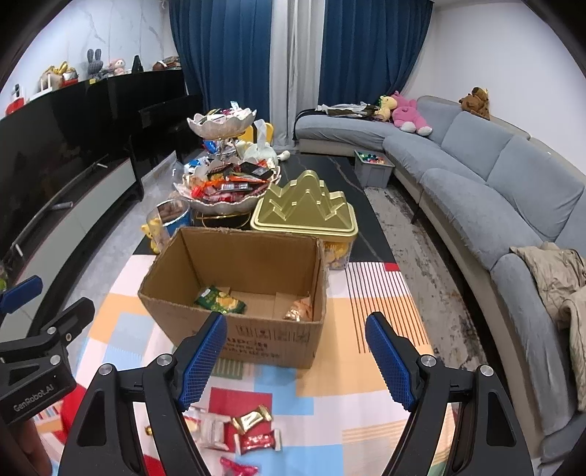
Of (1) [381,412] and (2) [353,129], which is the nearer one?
(1) [381,412]

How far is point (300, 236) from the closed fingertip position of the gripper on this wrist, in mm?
203

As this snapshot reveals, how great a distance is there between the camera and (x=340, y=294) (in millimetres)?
432

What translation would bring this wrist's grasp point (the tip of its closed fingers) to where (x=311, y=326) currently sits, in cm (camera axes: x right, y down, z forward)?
(1.5, 3.8, 9.0)

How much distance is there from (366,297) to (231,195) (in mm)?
379

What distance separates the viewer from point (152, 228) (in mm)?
367

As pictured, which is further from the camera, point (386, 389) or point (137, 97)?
point (137, 97)

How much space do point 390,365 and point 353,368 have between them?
27.8 centimetres

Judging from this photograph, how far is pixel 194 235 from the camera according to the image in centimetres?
33.7

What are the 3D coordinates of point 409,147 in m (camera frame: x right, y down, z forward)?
(0.779, -0.723, 1.290)

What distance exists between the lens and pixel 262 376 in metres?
0.308

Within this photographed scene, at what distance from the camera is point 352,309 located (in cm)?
40.5

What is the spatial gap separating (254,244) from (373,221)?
40.6 cm

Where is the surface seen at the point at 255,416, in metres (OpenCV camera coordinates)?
(-0.056, 0.229, 0.250)

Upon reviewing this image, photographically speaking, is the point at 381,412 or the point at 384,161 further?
the point at 384,161

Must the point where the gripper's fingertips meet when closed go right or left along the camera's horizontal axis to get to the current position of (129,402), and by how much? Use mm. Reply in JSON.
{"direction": "left", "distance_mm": 71}

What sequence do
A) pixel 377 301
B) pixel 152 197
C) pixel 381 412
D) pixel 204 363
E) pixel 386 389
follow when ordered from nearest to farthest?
pixel 204 363 < pixel 381 412 < pixel 386 389 < pixel 377 301 < pixel 152 197

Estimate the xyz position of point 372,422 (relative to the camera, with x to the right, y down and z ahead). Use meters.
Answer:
(0.113, 0.251, 0.250)

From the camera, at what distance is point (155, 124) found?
4.214ft

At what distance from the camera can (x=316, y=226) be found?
412 mm

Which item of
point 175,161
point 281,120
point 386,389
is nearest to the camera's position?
point 386,389

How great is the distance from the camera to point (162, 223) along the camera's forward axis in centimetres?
43.1

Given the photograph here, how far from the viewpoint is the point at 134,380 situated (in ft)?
0.201

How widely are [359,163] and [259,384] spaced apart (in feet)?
5.467

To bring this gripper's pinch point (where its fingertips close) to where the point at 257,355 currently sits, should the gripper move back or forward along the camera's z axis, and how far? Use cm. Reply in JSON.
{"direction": "forward", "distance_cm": 15.6}

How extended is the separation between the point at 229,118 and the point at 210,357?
54.3cm

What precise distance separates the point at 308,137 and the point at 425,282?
1411 mm
